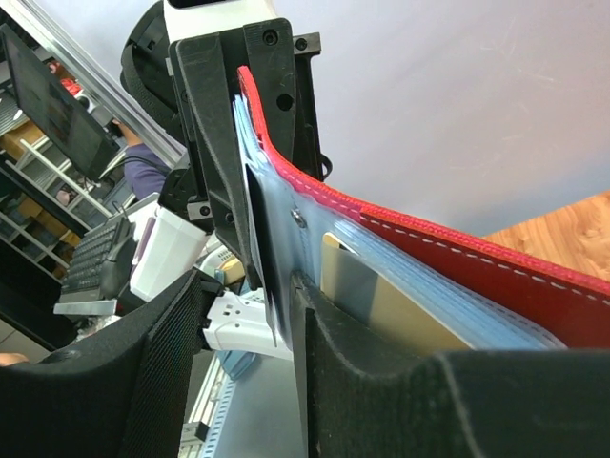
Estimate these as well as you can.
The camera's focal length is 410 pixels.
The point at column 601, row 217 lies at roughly 575 mm from the camera.
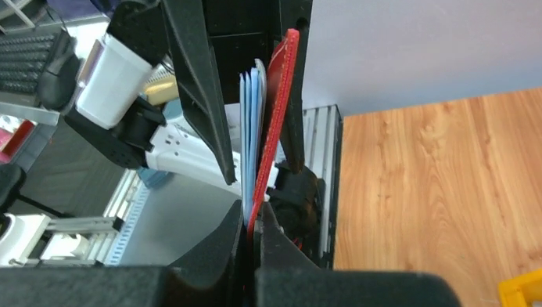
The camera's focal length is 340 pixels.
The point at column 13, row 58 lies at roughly 638 mm from the camera.
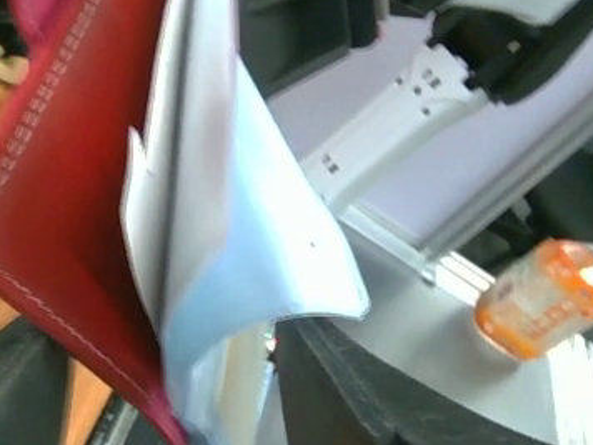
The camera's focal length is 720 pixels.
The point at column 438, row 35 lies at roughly 583 mm from the camera.
